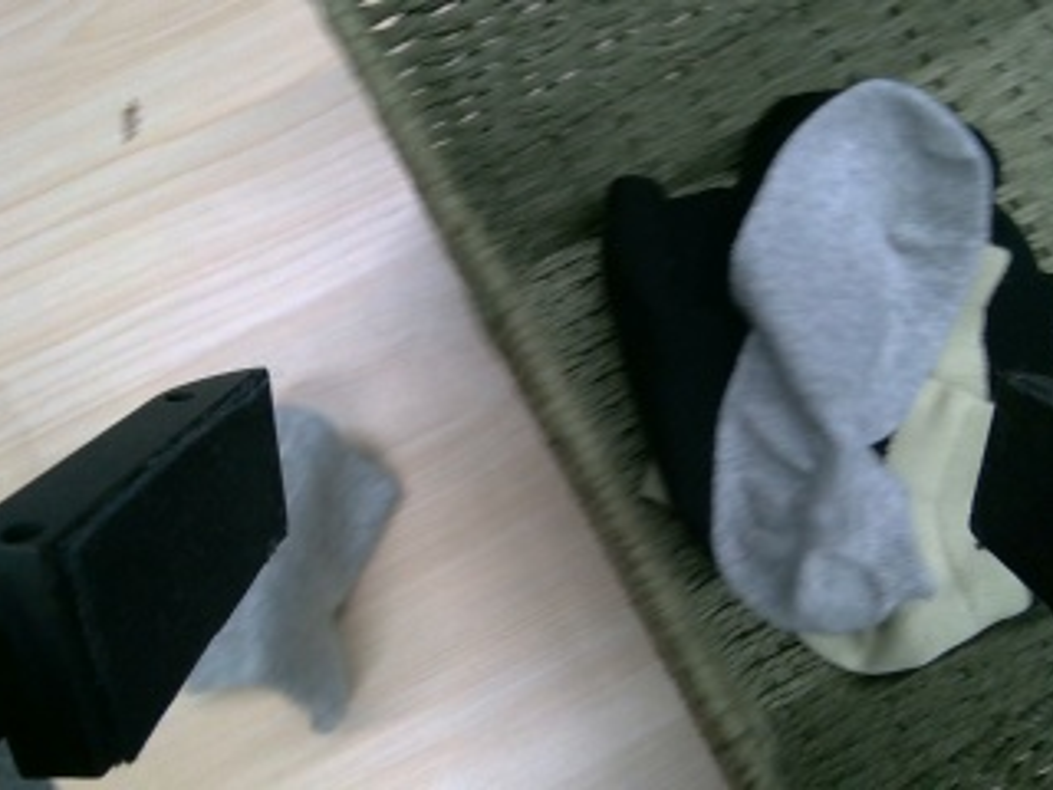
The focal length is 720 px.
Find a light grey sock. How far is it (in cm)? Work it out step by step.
Location: (867, 225)
Opposite edges: (800, 631), (887, 81)
Span in pixels = sqrt((887 - 800)**2 + (631 - 81)**2) = 557 px
True span ~ 15.3 cm
Depth = focal length * true span / span in pixels = 720 * 15.3 / 557 = 19.8 cm
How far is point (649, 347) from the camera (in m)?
0.21
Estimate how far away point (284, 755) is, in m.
0.23
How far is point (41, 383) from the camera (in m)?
0.25
